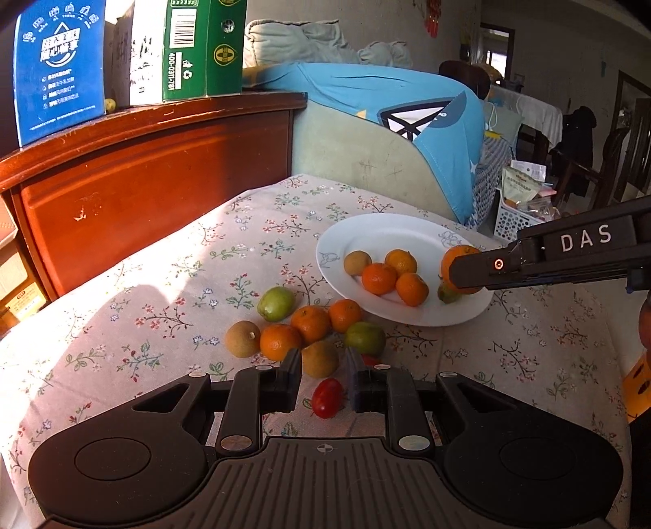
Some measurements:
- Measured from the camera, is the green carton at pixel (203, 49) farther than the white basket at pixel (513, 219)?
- Nope
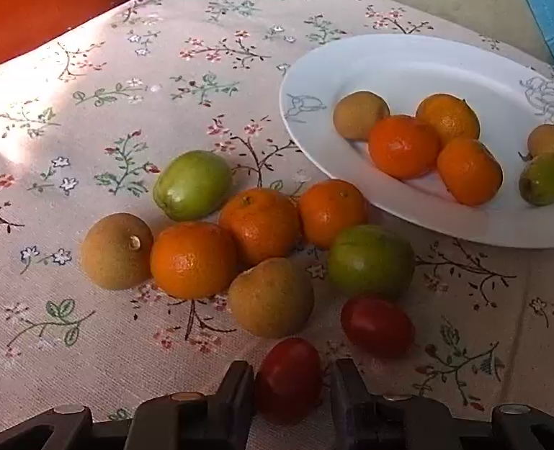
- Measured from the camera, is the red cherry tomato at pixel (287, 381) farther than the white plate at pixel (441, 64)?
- Nope
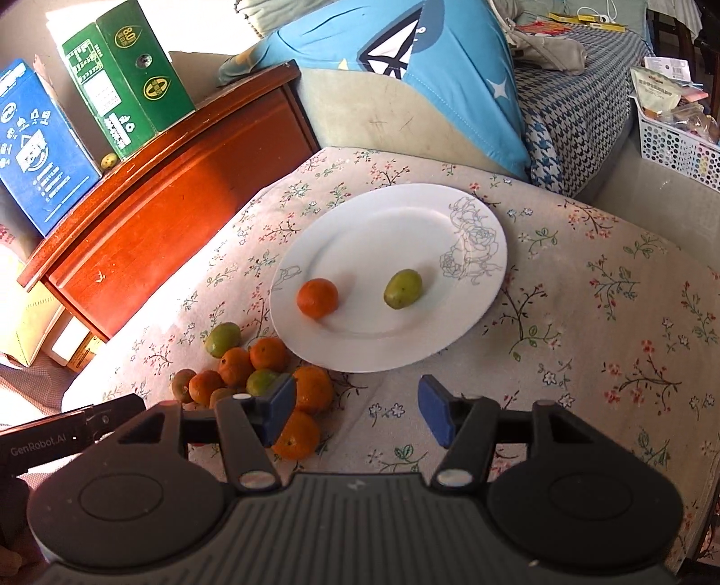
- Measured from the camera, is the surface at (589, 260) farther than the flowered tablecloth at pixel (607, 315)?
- Yep
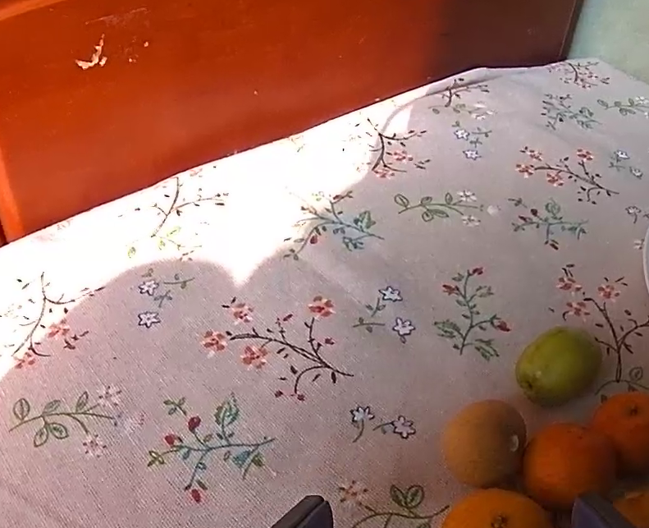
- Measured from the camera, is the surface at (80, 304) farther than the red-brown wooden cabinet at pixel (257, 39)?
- Nope
